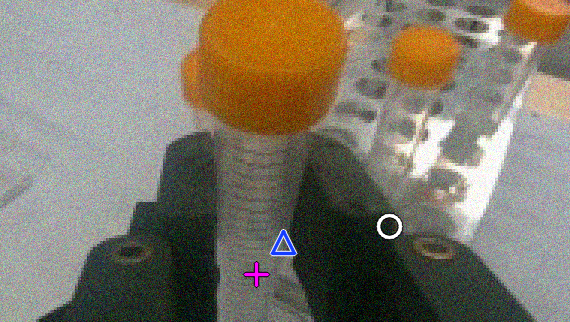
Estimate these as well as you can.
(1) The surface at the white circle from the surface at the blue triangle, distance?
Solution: Approximately 2.3 cm.
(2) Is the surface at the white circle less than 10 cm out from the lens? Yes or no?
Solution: Yes.
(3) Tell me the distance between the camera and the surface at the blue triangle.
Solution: Approximately 9.5 cm.
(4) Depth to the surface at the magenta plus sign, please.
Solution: Approximately 9.5 cm.
